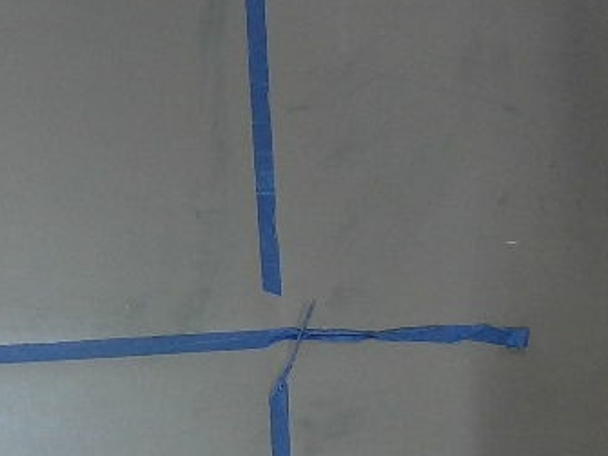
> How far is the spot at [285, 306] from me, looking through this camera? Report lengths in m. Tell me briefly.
Roughly 0.448 metres from the viewpoint.
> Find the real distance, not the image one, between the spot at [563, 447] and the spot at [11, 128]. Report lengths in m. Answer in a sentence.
I get 0.340 metres.
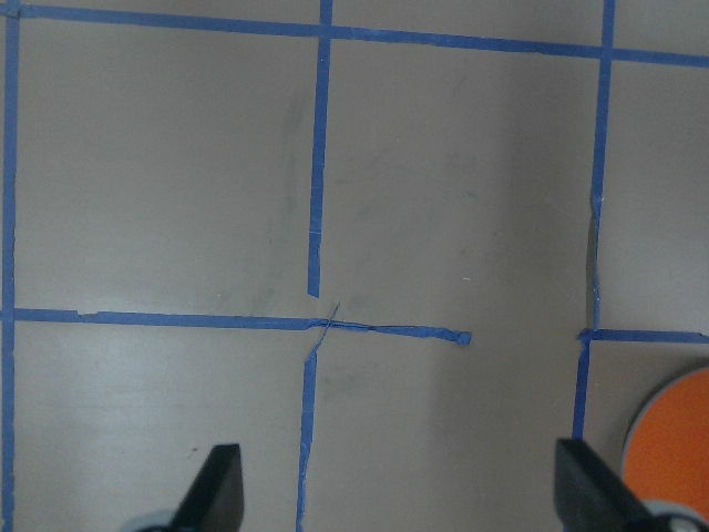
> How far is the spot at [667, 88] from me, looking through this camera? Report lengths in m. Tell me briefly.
Roughly 0.442 metres from the viewpoint.
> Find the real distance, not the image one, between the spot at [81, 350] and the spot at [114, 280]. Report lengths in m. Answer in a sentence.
I get 0.064 metres.
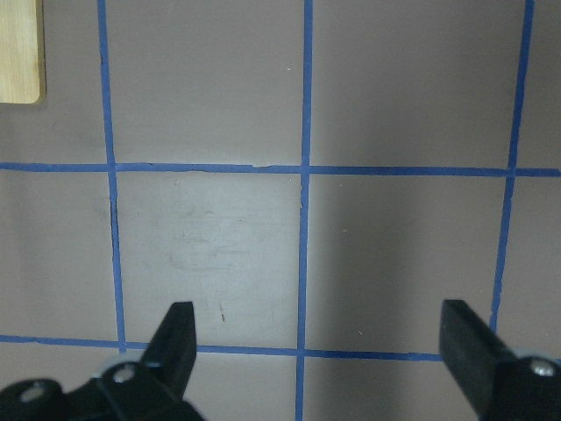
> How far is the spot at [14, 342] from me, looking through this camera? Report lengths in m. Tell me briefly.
Roughly 0.561 metres from the viewpoint.
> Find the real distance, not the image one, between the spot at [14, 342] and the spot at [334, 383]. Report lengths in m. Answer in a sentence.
I get 0.441 metres.
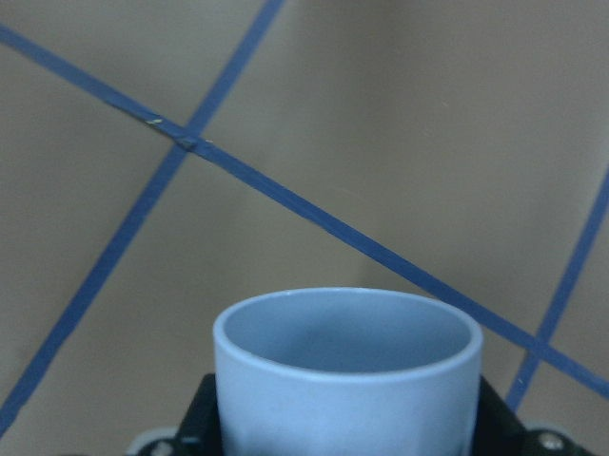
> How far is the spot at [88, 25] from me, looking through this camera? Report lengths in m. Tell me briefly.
Roughly 0.259 metres from the viewpoint.
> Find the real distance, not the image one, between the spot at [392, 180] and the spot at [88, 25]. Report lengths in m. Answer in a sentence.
I get 0.203 metres.
